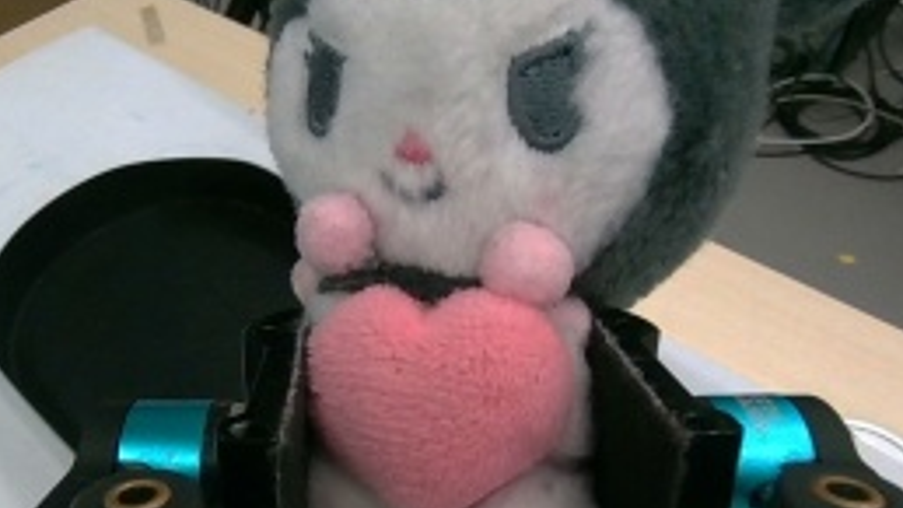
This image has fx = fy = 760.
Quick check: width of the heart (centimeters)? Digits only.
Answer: 2.9
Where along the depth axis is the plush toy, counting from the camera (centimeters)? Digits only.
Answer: 8.3
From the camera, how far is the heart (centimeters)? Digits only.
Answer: 8.4
